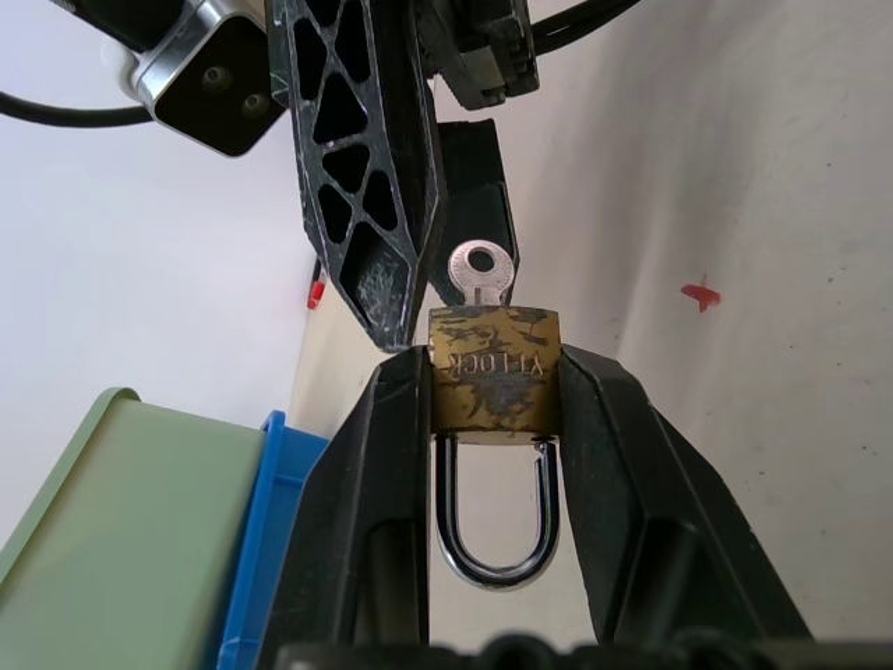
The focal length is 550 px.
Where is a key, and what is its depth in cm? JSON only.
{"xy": [482, 272], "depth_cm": 10.3}
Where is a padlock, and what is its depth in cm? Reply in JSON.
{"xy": [496, 369], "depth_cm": 9.2}
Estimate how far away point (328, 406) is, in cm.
54.1
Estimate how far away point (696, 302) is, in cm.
16.5
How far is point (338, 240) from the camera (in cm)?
10.2
